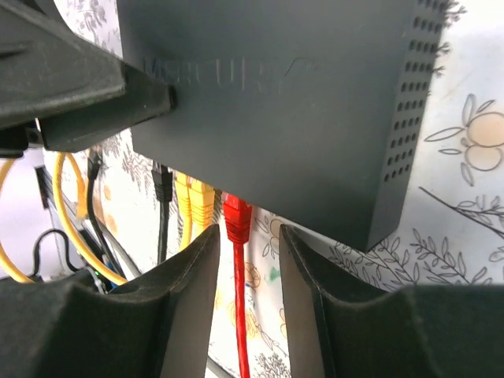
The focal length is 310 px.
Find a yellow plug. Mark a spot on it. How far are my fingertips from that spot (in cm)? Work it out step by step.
Where the fingertips would meet: pixel (249, 232), depth ≈ 14.9 cm
Yellow plug: pixel (201, 193), depth ≈ 16.8 cm
Forward = object depth − fingertip depth = 16.8 − 14.9 = 1.9 cm
Right of the fingertips ≈ -2.6 cm
Down from the fingertips ≈ -1.9 cm
Total distance = √(forward² + right² + down²) = √(1.9² + (-2.6)² + (-1.9)²) = 3.7 cm
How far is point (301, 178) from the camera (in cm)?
10.6
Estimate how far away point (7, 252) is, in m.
0.61
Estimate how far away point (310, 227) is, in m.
0.11
